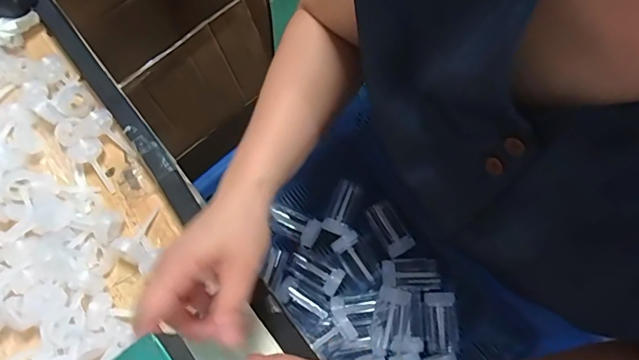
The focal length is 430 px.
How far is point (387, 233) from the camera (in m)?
0.509
